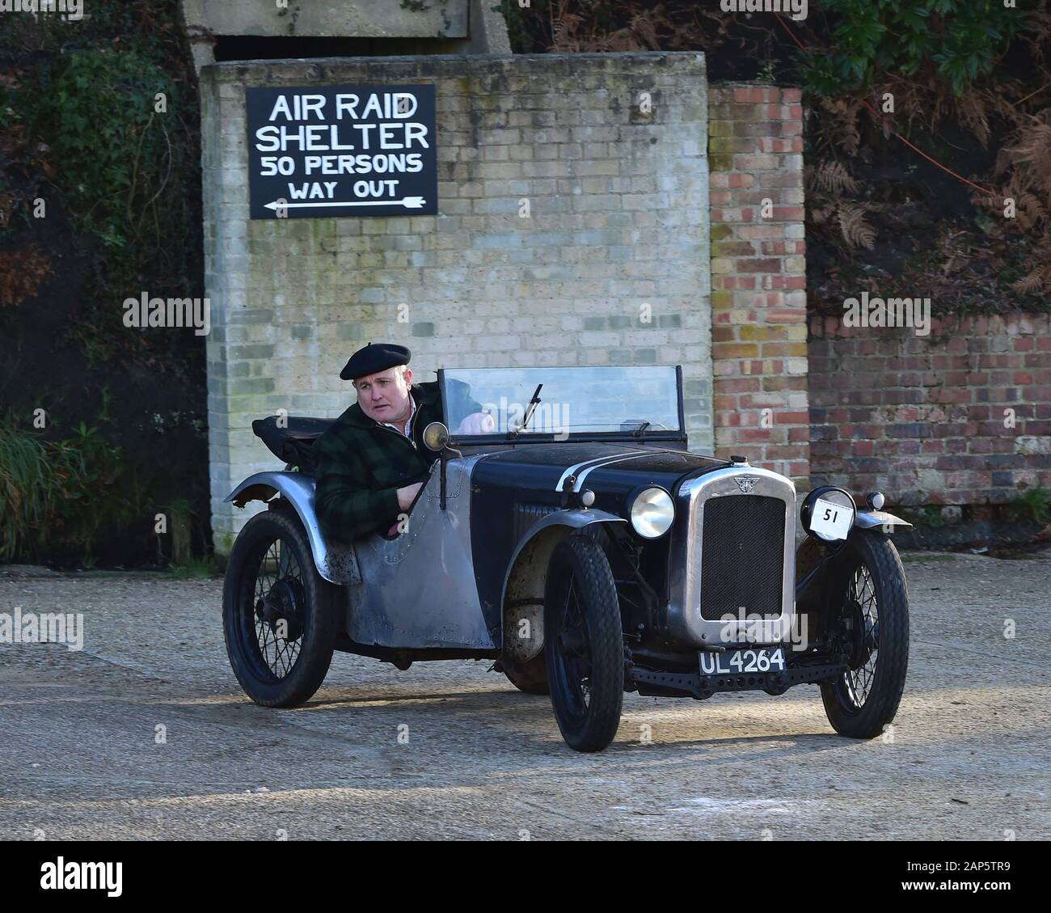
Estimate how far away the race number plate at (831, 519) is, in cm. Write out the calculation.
Endpoints: (810, 516), (851, 527)
True size ≈ 15.5 cm
Apparent size = √((851 − 810)² + (527 − 516)²) = 42 px
Focal length ≈ 3490 px
Distance = focal length × true size / apparent size = 3490 × 15.5 / 42 = 1288.0 cm
